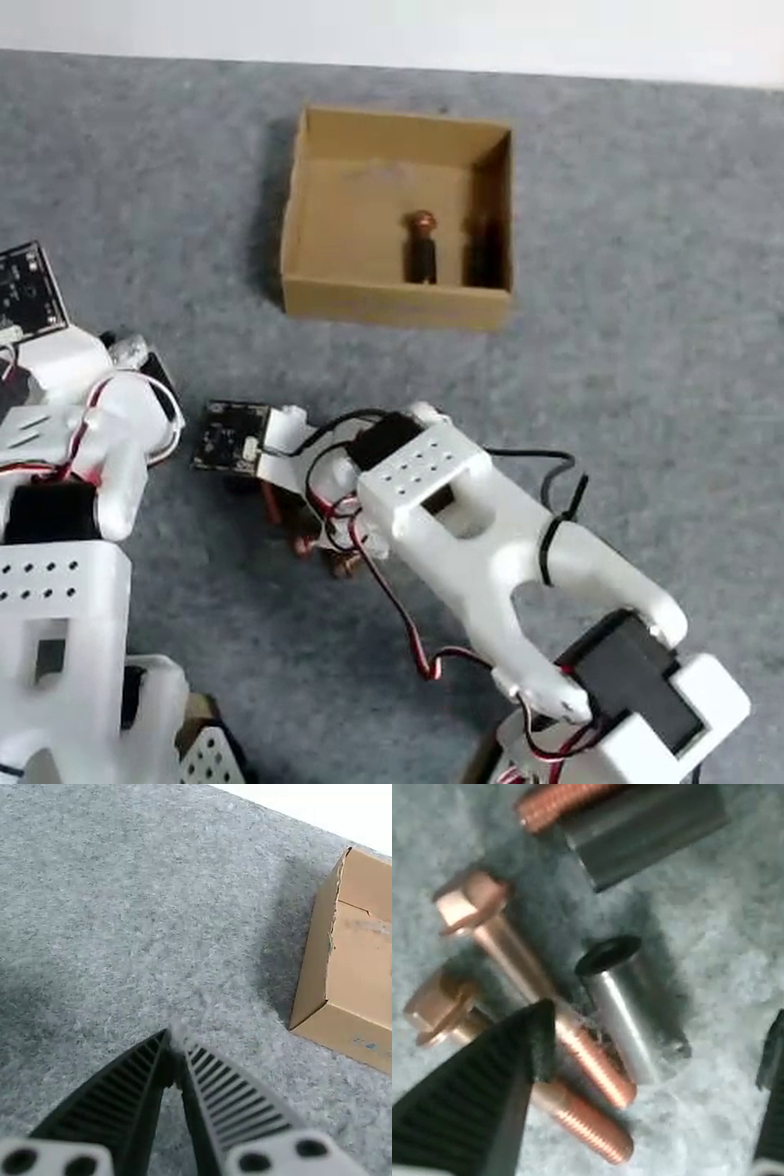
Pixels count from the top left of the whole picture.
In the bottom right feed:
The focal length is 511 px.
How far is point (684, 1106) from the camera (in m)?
0.143
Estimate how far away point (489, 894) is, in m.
0.117
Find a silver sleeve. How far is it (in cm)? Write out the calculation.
Position in the image: (637, 1017)
Endpoints: (600, 942), (668, 1077)
Span in the image = sqrt((668 - 600)^2 + (1077 - 942)^2) = 151 px
True span: about 3.8 cm
Depth = focal length * true span / span in the image = 511 * 3.8 / 151 = 12.9 cm
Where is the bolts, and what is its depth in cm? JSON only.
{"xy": [516, 954], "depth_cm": 12.2}
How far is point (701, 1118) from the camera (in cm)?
14.4
